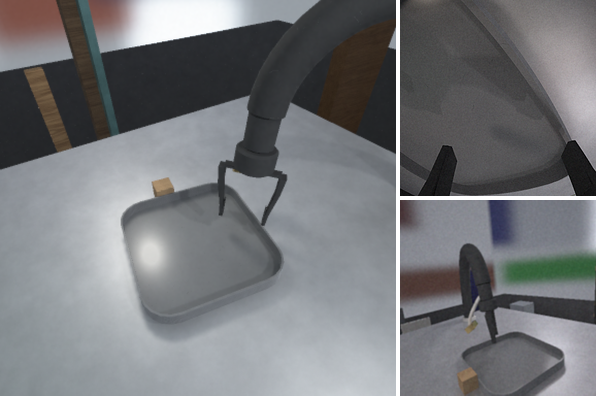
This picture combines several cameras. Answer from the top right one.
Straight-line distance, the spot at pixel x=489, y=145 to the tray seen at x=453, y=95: 75 mm.
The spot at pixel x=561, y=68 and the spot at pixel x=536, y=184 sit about 186 mm from each other.
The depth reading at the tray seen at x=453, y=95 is 111 mm.
